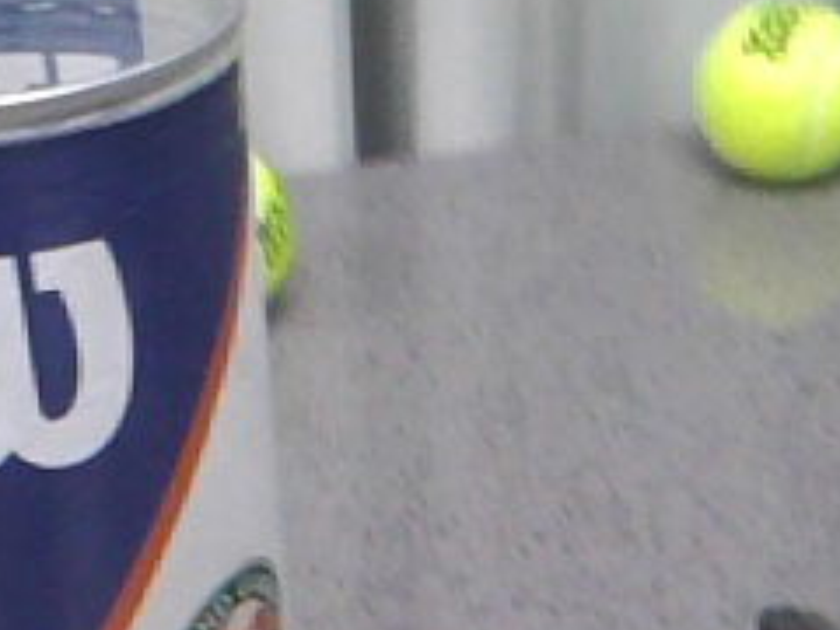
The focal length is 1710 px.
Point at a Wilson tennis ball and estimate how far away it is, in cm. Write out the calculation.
Location: (785, 71)
Edges: (787, 1), (787, 180)
Apparent size = 180 − 1 = 179 px
Real size ≈ 6.6 cm
Distance = focal length × real size / apparent size = 1710 × 6.6 / 179 = 63.1 cm
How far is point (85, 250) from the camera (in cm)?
20.4
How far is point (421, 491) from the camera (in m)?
0.490
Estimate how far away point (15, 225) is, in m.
0.199
